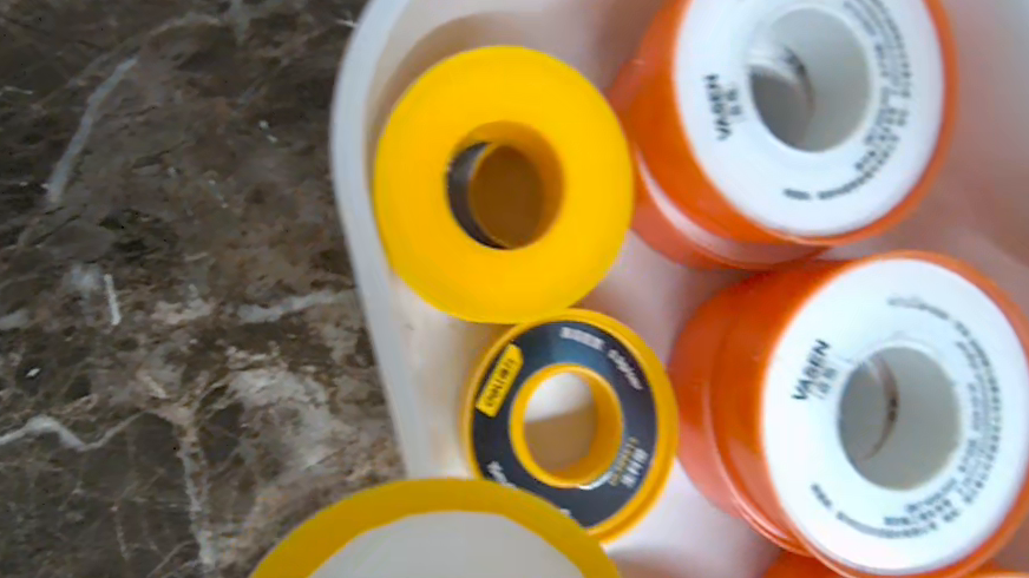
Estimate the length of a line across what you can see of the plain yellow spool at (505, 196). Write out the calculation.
Physical span: about 5.7 cm
Edge pixels: (467, 52), (537, 314)
Span in pixels = sqrt((537 - 467)^2 + (314 - 52)^2) = 271 px
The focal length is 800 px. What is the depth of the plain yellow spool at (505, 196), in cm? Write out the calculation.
Depth = focal length * physical span / span in pixels = 800 * 5.7 / 271 = 16.8 cm
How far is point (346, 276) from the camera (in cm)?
21.5
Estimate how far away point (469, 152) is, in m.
0.183
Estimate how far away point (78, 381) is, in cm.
20.3
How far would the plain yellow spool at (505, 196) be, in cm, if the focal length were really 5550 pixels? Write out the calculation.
Depth = focal length * physical span / span in pixels = 5550 * 5.7 / 271 = 116.7 cm
